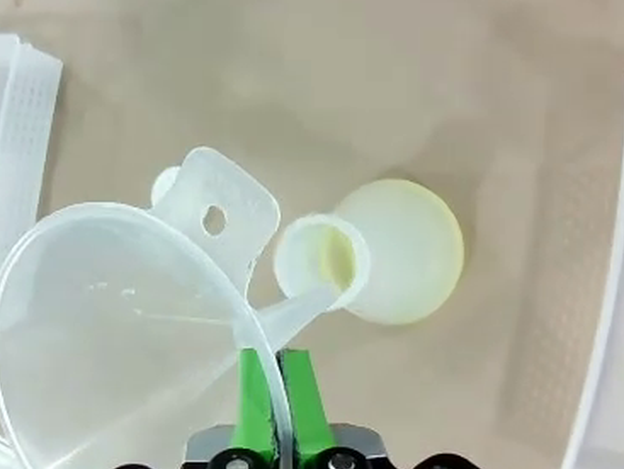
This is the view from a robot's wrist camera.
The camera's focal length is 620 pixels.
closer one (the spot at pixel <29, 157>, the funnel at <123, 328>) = funnel at <123, 328>
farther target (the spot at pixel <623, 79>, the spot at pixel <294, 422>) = spot at pixel <623, 79>
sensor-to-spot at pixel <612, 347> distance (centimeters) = 39.7
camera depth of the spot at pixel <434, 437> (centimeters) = 44.4
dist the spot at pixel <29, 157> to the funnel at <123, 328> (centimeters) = 44.6
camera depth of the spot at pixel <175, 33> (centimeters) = 52.3
